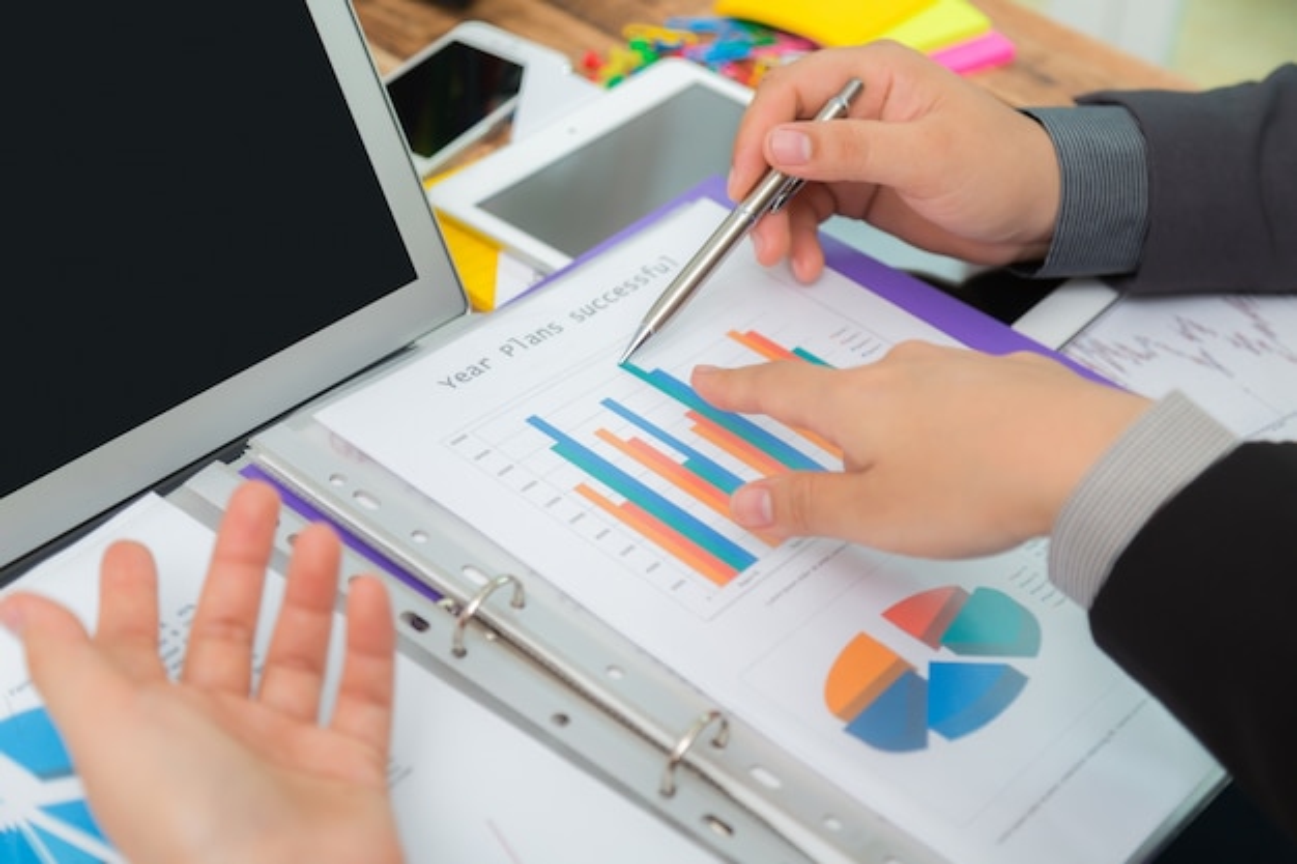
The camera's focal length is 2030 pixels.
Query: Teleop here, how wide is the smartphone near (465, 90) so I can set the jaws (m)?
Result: 0.057 m
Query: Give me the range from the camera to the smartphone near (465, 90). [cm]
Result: 111.8 cm
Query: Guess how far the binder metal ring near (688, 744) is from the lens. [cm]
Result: 73.9 cm
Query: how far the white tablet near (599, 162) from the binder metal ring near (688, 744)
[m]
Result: 0.397 m
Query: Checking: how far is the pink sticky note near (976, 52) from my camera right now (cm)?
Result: 115.7 cm
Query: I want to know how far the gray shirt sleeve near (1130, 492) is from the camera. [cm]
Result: 75.9 cm
